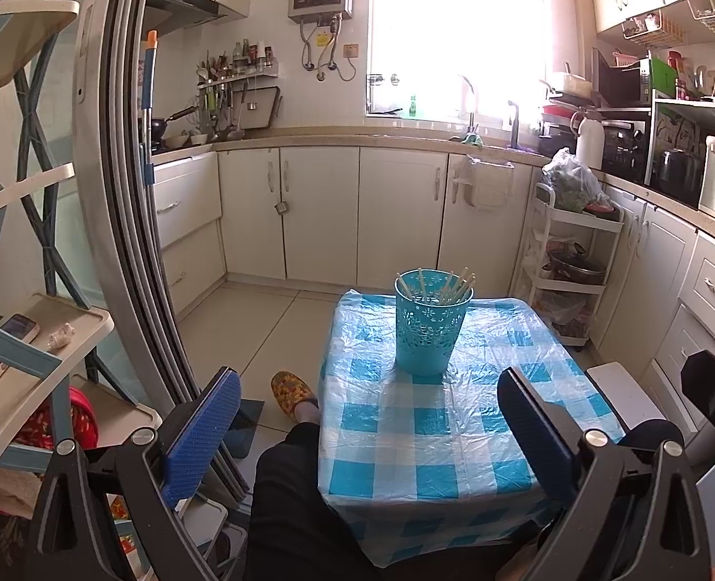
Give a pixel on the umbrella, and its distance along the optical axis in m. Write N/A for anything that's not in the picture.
N/A
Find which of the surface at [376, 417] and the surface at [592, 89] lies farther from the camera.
the surface at [592, 89]
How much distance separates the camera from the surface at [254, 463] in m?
About 0.792 metres from the camera.
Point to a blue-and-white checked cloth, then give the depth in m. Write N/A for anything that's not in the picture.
[421, 440], 0.427 metres
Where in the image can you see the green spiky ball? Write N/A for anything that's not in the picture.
N/A
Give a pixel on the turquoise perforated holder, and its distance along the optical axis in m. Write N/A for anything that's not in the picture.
[429, 324], 0.487 metres
